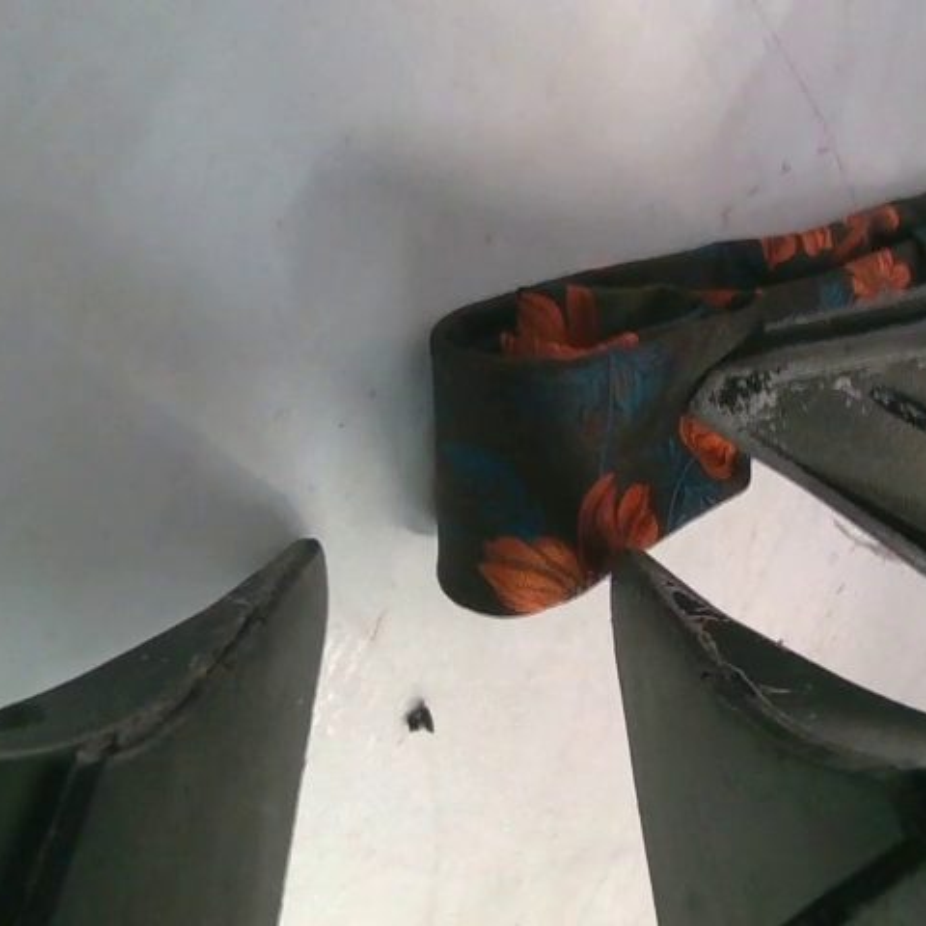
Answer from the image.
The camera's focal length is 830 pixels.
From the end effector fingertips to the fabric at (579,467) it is 1.1 inches.
